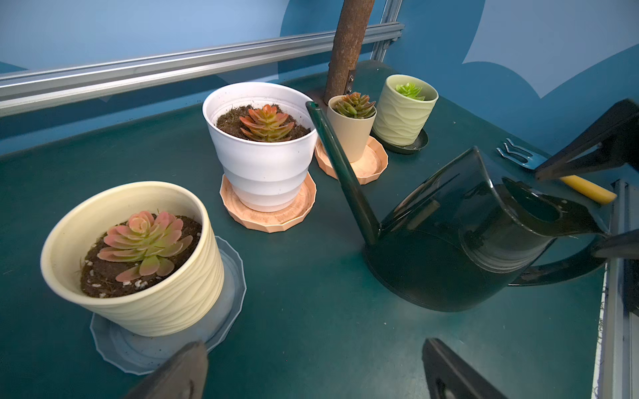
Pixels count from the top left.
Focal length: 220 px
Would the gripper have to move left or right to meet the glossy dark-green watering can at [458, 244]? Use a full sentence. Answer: Horizontally, the glossy dark-green watering can is offset from the gripper to the right.
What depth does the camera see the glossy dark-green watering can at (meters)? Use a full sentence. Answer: From the lens, the glossy dark-green watering can is about 0.196 meters away.
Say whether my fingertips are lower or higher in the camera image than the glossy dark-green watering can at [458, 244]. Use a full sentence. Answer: The fingertips are lower in the camera image.
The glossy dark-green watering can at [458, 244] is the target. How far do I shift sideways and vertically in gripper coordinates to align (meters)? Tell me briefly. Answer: Go 0.125 meters right and 0.024 meters down.
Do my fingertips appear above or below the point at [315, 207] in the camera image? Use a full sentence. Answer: In the camera image, the fingertips are below the point at [315, 207].
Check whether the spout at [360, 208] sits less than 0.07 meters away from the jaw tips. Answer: nope
